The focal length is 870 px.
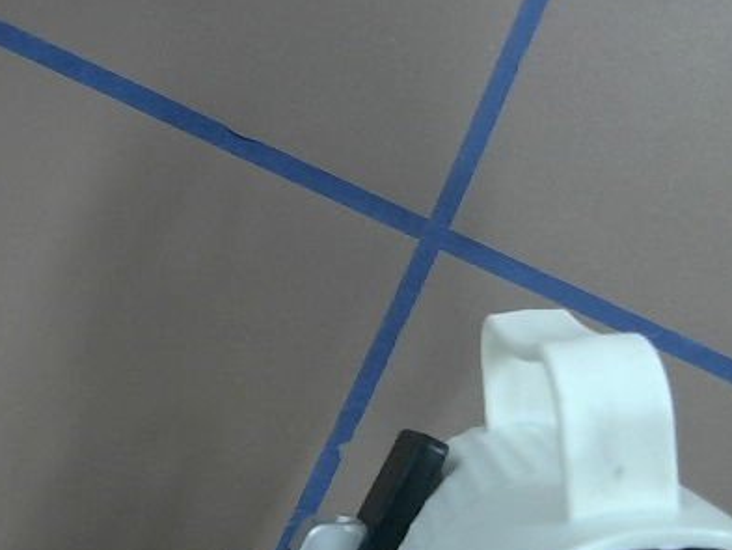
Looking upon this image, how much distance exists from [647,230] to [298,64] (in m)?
0.169

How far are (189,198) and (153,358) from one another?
0.071 m

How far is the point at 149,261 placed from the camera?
14.77 inches

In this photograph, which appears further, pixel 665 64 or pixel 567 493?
pixel 665 64

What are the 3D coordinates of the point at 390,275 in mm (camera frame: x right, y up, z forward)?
(11, 0, 382)

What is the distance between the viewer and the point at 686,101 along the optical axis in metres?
0.391

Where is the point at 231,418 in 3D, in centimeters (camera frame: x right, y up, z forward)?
(-5.9, -6.3, 37.7)

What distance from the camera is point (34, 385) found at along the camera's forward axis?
0.371 m

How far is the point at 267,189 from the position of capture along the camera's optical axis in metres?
0.379

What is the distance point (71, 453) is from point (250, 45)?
19.4 cm

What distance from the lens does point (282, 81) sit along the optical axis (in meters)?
0.380

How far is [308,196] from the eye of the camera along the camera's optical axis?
1.247ft

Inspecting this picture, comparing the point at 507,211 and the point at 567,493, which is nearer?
the point at 567,493

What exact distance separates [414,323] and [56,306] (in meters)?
0.156

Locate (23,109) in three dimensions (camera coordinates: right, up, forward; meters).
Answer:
(-0.146, 0.071, 0.372)

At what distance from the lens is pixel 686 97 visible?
39.1 cm

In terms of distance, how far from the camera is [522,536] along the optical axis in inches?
6.36

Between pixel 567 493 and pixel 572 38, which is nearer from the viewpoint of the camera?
pixel 567 493

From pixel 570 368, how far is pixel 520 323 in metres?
0.032

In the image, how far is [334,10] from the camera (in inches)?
15.01

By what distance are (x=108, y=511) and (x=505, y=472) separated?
243 mm
